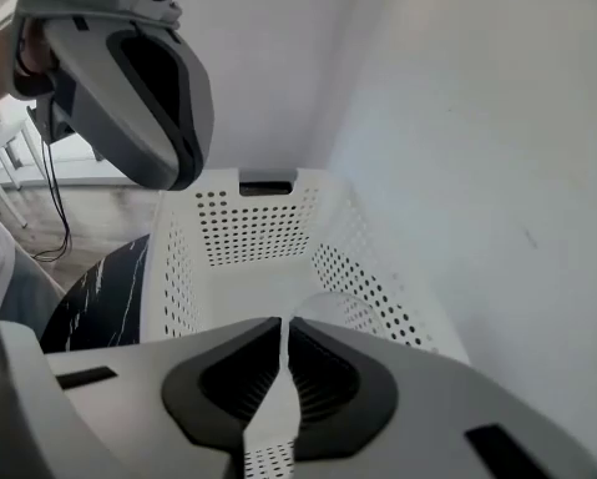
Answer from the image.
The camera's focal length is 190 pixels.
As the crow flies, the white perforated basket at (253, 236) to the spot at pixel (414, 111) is 20 inches.
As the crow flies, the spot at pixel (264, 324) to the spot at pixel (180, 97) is 5 inches.
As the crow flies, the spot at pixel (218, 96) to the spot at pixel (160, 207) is 36 inches.
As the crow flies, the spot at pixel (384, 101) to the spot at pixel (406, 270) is 22 inches.
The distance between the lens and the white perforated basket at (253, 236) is 12 inches.
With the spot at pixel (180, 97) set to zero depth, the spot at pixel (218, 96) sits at 27 inches.
